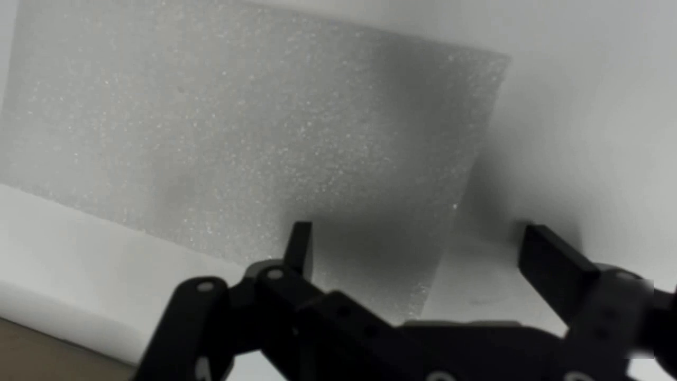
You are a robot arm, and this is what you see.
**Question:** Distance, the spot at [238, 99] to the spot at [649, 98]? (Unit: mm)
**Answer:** About 168mm

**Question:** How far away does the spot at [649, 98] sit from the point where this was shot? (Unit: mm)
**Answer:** About 147mm

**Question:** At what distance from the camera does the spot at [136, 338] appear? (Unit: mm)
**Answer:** About 207mm

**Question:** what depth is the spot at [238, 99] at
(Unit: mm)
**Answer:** About 181mm

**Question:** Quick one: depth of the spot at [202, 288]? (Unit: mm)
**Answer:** About 106mm

